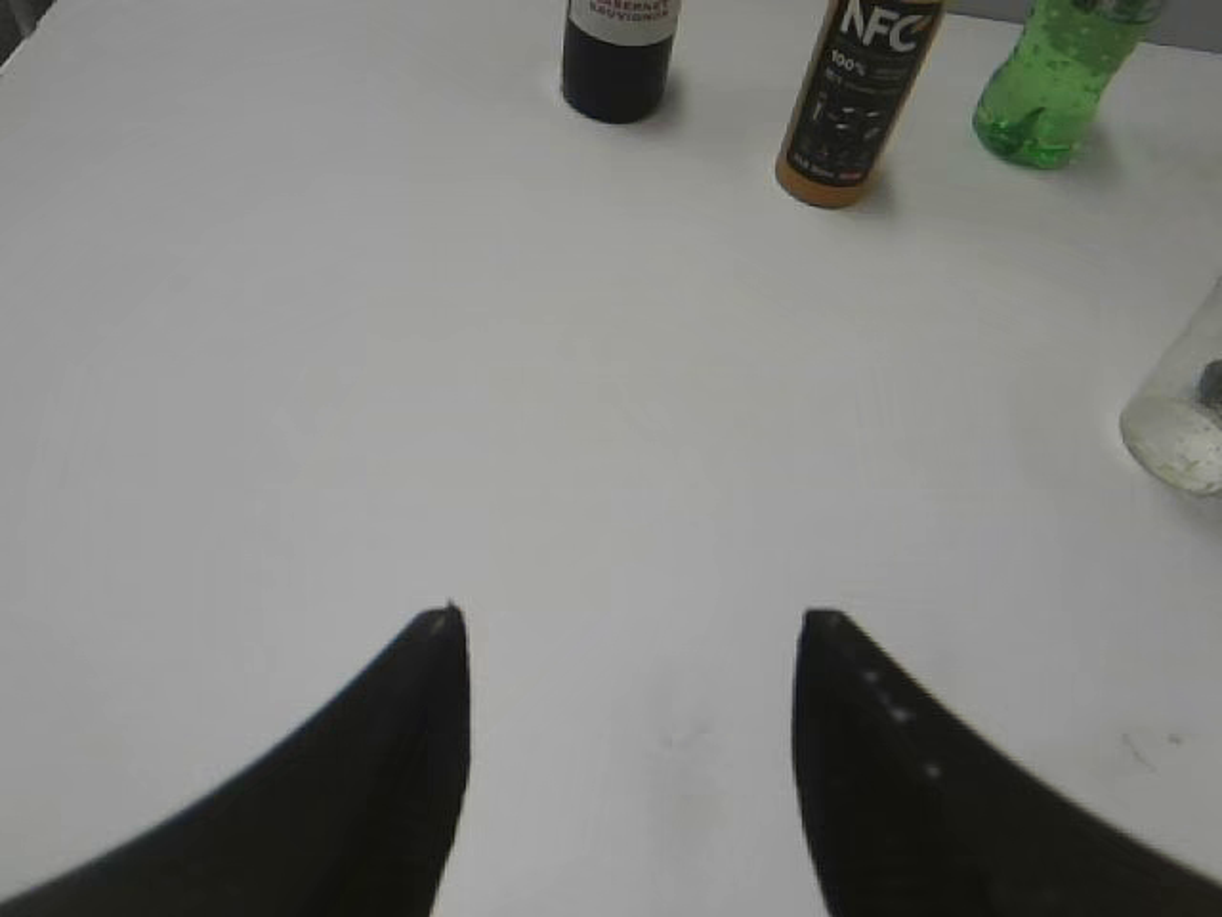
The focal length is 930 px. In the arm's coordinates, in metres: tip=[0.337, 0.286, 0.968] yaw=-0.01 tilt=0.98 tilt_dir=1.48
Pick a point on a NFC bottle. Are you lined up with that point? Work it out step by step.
NFC bottle: pixel (860, 98)
Going straight down, the gripper lands: below the picture
Error right in the picture ≈ 0.132 m
Error up in the picture ≈ 0.356 m
Picture right, in the arm's axes = (cos(yaw), sin(yaw)) = (cos(-0.01), sin(-0.01)) = (1.000, -0.010)
Picture up, in the arm's axes = (-sin(yaw), cos(yaw)) = (0.010, 1.000)
Move = error right × picture right + error up × picture up = 0.132 × (1.000, -0.010) + 0.356 × (0.010, 1.000) = (0.136, 0.355) m
New position = tip + move = (0.337, 0.286) + (0.136, 0.355) = (0.473, 0.641) m
Distance to move = √(0.136² + 0.355²) = 0.380 m
Lined up (within 0.02 m)? 0.380 ≥ 0.02, so no
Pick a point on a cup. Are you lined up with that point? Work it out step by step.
Cup: pixel (1186, 409)
Going straight down, the gripper lands: below the picture
Error right in the picture ≈ 0.263 m
Error up in the picture ≈ 0.201 m
Picture right, in the arm's axes = (cos(yaw), sin(yaw)) = (cos(-0.01), sin(-0.01)) = (1.000, -0.010)
Picture up, in the arm's axes = (-sin(yaw), cos(yaw)) = (0.010, 1.000)
Move = error right × picture right + error up × picture up = 0.263 × (1.000, -0.010) + 0.201 × (0.010, 1.000) = (0.265, 0.198) m
New position = tip + move = (0.337, 0.286) + (0.265, 0.198) = (0.602, 0.484) m
Distance to move = √(0.265² + 0.198²) = 0.331 m
Lined up (within 0.02 m)? 0.331 ≥ 0.02, so no
